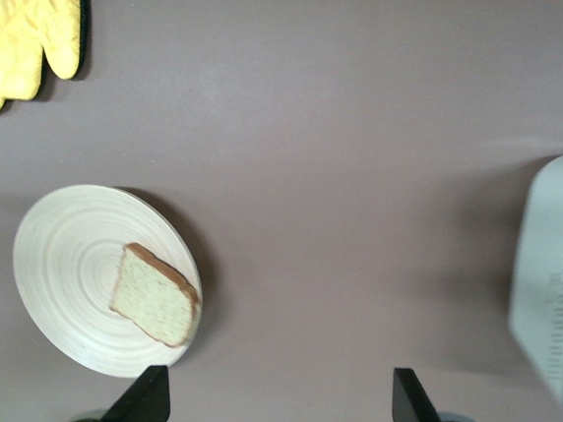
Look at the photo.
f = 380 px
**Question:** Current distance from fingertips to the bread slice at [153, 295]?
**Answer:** 42.9 centimeters.

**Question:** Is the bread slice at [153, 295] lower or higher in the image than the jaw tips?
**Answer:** Higher.

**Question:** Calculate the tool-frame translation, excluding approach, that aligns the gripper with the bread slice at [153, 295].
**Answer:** 20.7 centimeters left; 6.5 centimeters down.

